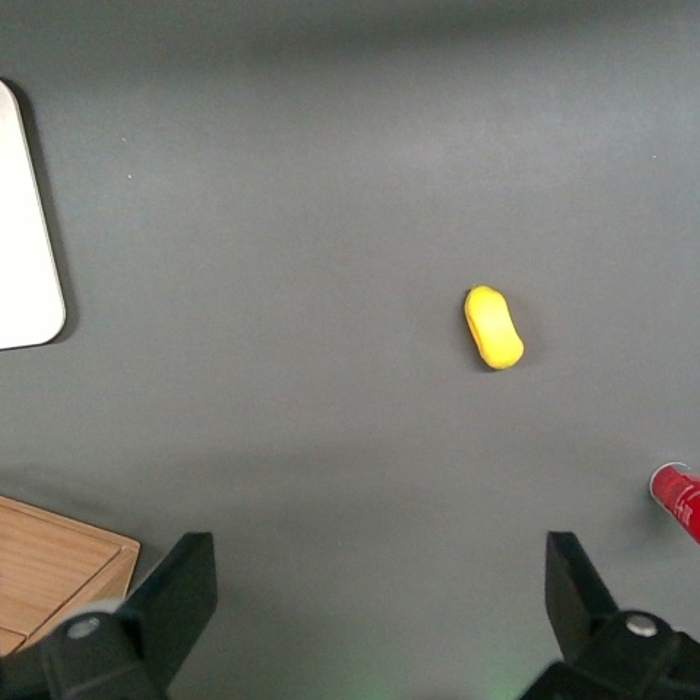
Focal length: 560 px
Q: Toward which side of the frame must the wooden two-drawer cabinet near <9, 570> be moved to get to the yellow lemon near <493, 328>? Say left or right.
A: Right.
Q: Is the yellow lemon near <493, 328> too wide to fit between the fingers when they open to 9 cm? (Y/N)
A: N.
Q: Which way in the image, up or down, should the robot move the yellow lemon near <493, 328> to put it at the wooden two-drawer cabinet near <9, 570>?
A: Down.
